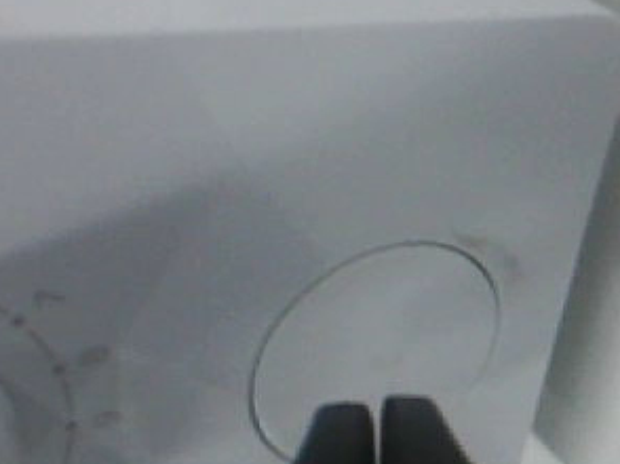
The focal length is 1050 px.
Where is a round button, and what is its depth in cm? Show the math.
Pixel: (397, 321)
Opposite edges: (252, 379), (495, 301)
Apparent span = √((495 − 252)² + (379 − 301)²) = 255 px
True span ≈ 3.4 cm
Distance = focal length × true span ÷ apparent span = 1050 × 3.4 ÷ 255 = 14.0 cm
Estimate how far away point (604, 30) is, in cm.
12.6
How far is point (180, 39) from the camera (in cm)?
10.3
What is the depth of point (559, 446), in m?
0.183
